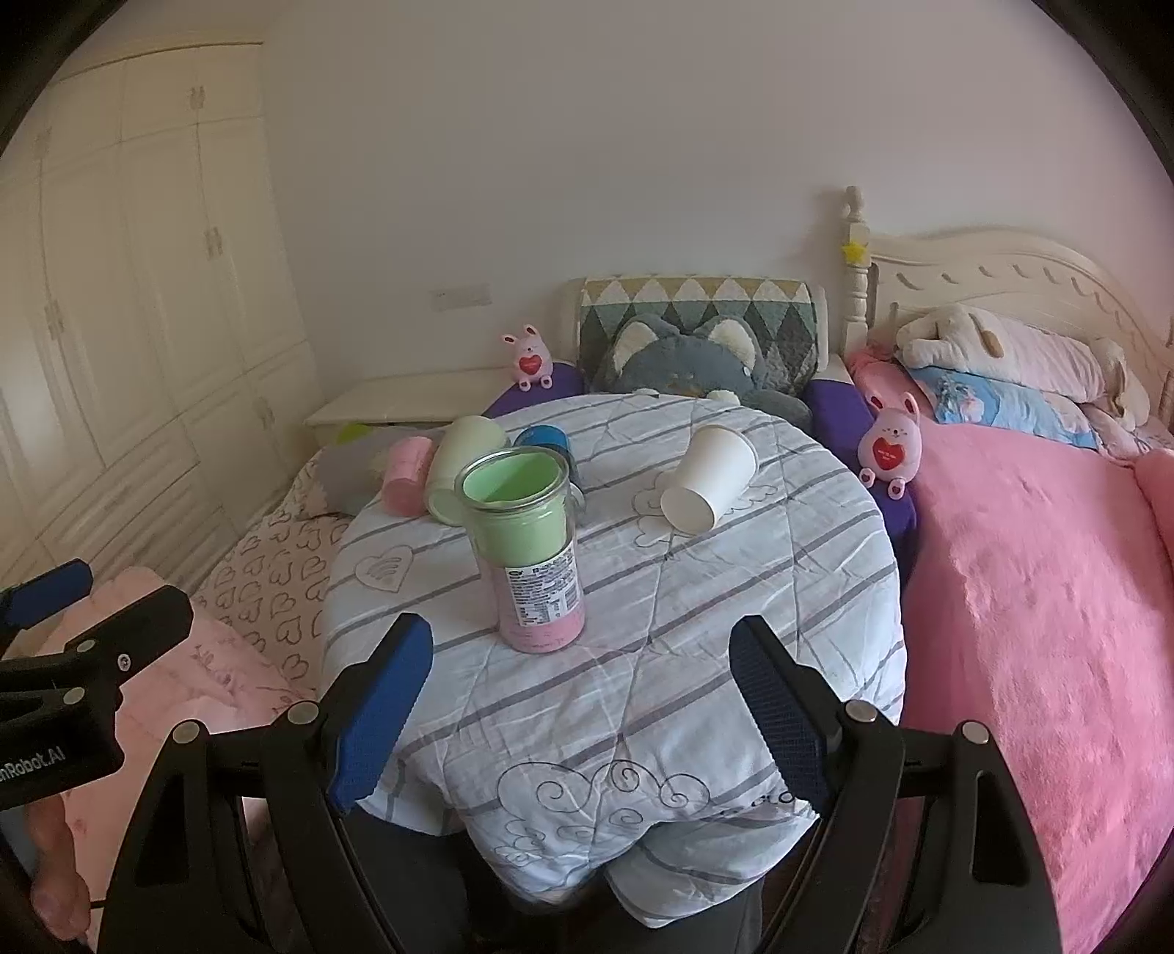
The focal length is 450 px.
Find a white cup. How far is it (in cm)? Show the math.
Pixel: (708, 478)
Edges: (677, 465), (737, 498)
Apparent span = sqrt((737 - 677)**2 + (498 - 465)**2) = 68 px
True span ~ 6.0 cm
Depth = focal length * true span / apparent span = 450 * 6.0 / 68 = 39.7 cm
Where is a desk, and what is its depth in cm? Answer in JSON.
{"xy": [667, 624], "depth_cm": 31.1}
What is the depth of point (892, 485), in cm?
60.0
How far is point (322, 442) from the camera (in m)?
1.640
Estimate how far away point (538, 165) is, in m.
1.129
